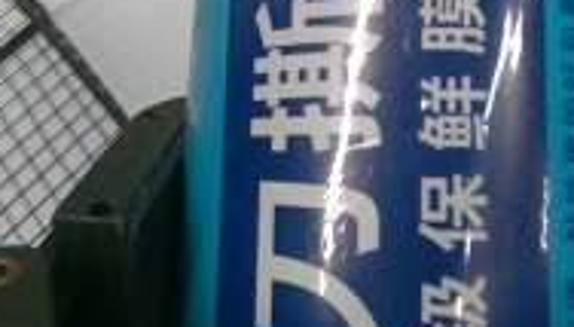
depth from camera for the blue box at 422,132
About 0.064 m.
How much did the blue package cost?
I can't tell from the photo.
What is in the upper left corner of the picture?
It is a dark wire grid, which looks like part of a wire basket.
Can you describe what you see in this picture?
A shiny blue package with large white Chinese characters fills much of the view, with a dark gripper part beside it and a dark wire grid against a pale background at the upper left.
